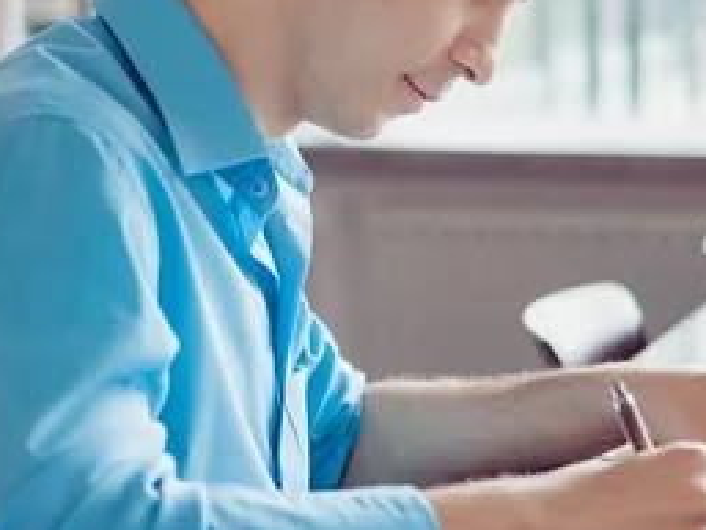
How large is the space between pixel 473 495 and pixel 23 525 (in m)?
0.25

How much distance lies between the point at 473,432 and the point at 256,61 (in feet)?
1.13

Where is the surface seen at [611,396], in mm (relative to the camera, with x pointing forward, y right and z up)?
(1677, 185, -95)

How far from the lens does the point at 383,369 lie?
12.5 ft

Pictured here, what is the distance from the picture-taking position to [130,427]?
1.24m

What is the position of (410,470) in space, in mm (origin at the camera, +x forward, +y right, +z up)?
(1754, 43, -155)

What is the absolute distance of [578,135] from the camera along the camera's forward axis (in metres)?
3.91

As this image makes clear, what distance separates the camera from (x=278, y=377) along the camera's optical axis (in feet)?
5.11

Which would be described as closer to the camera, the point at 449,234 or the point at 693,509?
the point at 693,509

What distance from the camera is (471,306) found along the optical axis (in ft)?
12.5

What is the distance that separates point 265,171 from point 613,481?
353mm

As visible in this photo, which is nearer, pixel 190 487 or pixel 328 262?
pixel 190 487

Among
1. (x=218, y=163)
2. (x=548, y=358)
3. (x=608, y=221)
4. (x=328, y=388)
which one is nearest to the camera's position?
(x=218, y=163)

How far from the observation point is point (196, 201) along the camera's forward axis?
1.46m

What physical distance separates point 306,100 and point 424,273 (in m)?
2.24

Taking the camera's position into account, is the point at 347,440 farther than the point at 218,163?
Yes

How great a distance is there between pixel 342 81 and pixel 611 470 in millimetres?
390

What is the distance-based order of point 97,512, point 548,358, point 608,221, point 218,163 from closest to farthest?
point 97,512 < point 218,163 < point 548,358 < point 608,221

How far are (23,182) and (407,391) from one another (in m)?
0.57

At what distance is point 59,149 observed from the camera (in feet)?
4.38

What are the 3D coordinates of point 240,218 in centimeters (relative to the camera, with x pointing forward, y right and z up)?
(151, -7, 3)

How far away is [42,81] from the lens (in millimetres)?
1405

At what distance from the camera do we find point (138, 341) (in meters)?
1.27
